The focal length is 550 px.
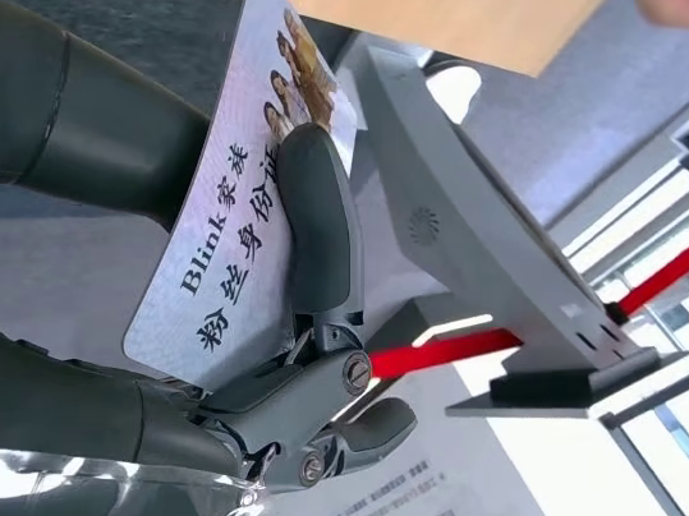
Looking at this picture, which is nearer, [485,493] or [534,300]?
[534,300]

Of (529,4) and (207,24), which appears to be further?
(207,24)

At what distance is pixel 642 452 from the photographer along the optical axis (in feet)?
12.27

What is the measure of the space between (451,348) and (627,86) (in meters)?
2.06

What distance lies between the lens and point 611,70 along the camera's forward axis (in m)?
2.39

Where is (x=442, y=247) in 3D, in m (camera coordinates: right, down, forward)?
(0.231, -0.025, 1.322)

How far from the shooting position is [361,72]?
151.2 centimetres

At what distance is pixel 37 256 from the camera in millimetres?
1634

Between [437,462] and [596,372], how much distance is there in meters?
2.52

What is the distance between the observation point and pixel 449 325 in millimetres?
3520

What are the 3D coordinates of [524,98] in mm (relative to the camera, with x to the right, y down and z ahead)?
(718, -636, 2255)

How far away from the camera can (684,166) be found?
3409 millimetres

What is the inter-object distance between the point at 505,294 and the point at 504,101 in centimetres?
125.1

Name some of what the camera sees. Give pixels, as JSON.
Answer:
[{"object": "ID card", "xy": [242, 233]}]

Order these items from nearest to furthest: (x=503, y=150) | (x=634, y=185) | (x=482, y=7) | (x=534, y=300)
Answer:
(x=482, y=7) → (x=534, y=300) → (x=503, y=150) → (x=634, y=185)

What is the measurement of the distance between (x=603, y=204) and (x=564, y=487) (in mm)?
1704

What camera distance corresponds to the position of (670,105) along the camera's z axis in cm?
299.7

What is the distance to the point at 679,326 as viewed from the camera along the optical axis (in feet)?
11.89
